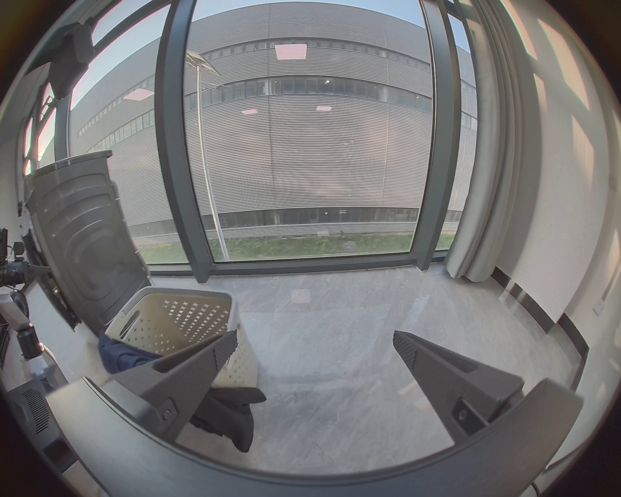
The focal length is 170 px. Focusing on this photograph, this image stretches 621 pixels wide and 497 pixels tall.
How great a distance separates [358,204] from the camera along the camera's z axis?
95.5 centimetres

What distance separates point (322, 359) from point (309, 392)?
138 millimetres

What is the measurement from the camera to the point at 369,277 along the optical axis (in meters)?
1.00

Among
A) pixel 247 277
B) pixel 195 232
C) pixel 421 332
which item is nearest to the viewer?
pixel 421 332

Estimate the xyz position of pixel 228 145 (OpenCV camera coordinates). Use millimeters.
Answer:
(-425, -534, 736)

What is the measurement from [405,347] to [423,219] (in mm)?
1149

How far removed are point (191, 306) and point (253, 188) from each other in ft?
2.18

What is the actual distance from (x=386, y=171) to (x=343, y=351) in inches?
37.08

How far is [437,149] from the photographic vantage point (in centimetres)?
75.1

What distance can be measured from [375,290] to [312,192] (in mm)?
652

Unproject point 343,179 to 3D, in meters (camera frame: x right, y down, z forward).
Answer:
(0.178, -0.378, 0.878)

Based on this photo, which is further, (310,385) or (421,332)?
(421,332)

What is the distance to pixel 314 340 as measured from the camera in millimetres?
643

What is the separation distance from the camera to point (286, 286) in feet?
3.10

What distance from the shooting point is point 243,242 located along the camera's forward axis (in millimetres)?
1014

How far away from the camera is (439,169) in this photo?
77.5 centimetres

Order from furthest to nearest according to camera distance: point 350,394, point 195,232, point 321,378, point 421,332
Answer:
point 195,232
point 421,332
point 321,378
point 350,394

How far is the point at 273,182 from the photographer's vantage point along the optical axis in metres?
0.86

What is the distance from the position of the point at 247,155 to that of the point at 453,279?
1.48 metres

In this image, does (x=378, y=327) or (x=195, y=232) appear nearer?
(x=378, y=327)

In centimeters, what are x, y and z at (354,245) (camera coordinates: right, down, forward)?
(28.6, -1.6, 109.0)

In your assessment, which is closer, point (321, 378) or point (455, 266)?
point (321, 378)

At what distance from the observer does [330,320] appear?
73.5 cm
